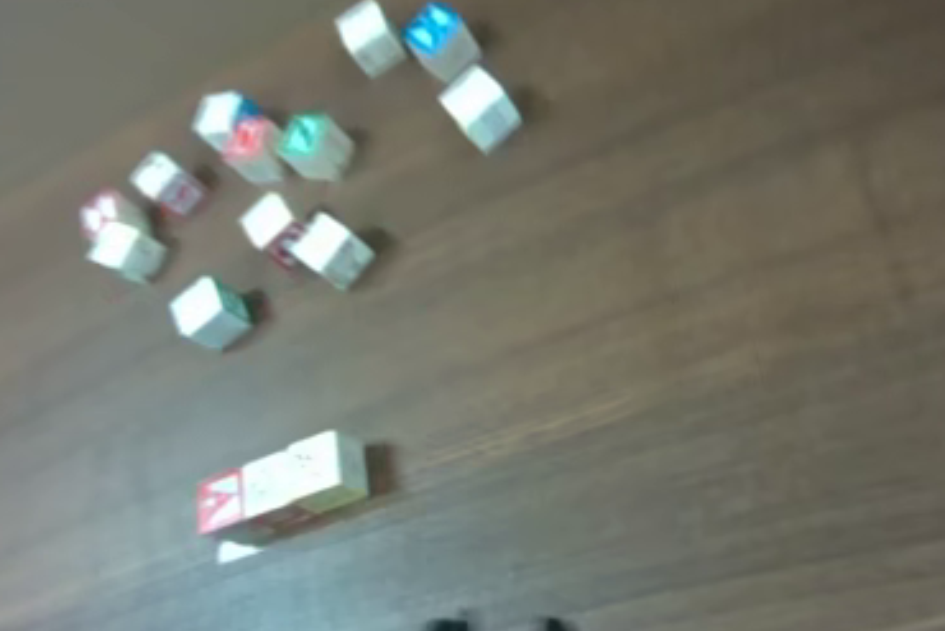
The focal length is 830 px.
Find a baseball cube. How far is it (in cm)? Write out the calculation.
Pixel: (210, 307)
Endpoints: (185, 289), (233, 338)
Span in the image = sqrt((233 - 185)^2 + (338 - 289)^2) = 69 px
Actual span: about 4.2 cm
Depth = focal length * actual span / span in the image = 830 * 4.2 / 69 = 50.5 cm
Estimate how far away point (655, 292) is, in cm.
41.7
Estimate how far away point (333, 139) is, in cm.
52.9
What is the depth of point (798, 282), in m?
0.388
